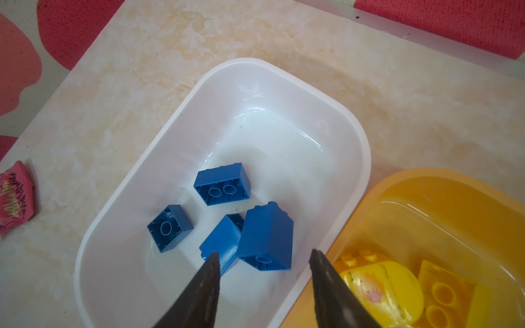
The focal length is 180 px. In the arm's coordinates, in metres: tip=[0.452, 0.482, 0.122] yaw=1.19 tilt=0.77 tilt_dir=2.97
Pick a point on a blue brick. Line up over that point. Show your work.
Blue brick: at (221, 185)
Where the gripper would land: (275, 246)
Gap right in the picture ≈ -0.057 m
Gap up in the picture ≈ 0.049 m
Picture right, in the arm's axes = (cos(yaw), sin(yaw)) = (cos(1.19), sin(1.19)) = (0.372, 0.928)
Picture up, in the arm's axes = (-sin(yaw), cos(yaw)) = (-0.928, 0.372)
Move = gap right · picture right + gap up · picture up = -0.057 · (0.372, 0.928) + 0.049 · (-0.928, 0.372) = (-0.067, -0.035) m
Goal = tip + move = (0.452, 0.482) + (-0.067, -0.035) = (0.385, 0.447) m
Length of the move = √((-0.067)² + (-0.035)²) = 0.076 m
Already lined up (within 0.02 m)? 0.076 ≥ 0.02, so no
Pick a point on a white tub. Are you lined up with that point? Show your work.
White tub: at (252, 116)
Where the gripper would land: (275, 246)
Gap right in the picture ≈ -0.031 m
Gap up in the picture ≈ 0.128 m
Picture right, in the arm's axes = (cos(yaw), sin(yaw)) = (cos(1.19), sin(1.19)) = (0.372, 0.928)
Picture up, in the arm's axes = (-sin(yaw), cos(yaw)) = (-0.928, 0.372)
Move = gap right · picture right + gap up · picture up = -0.031 · (0.372, 0.928) + 0.128 · (-0.928, 0.372) = (-0.130, 0.019) m
Goal = tip + move = (0.452, 0.482) + (-0.130, 0.019) = (0.322, 0.501) m
Length of the move = √((-0.130)² + 0.019²) = 0.131 m
Lined up (within 0.02 m)? 0.131 ≥ 0.02, so no
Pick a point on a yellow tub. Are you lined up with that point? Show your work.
Yellow tub: at (432, 215)
Where the gripper would land: (275, 246)
Gap right in the picture ≈ 0.134 m
Gap up in the picture ≈ 0.019 m
Picture right, in the arm's axes = (cos(yaw), sin(yaw)) = (cos(1.19), sin(1.19)) = (0.372, 0.928)
Picture up, in the arm's axes = (-sin(yaw), cos(yaw)) = (-0.928, 0.372)
Move = gap right · picture right + gap up · picture up = 0.134 · (0.372, 0.928) + 0.019 · (-0.928, 0.372) = (0.032, 0.131) m
Goal = tip + move = (0.452, 0.482) + (0.032, 0.131) = (0.484, 0.613) m
Length of the move = √(0.032² + 0.131²) = 0.135 m
Lined up (within 0.02 m)? 0.135 ≥ 0.02, so no
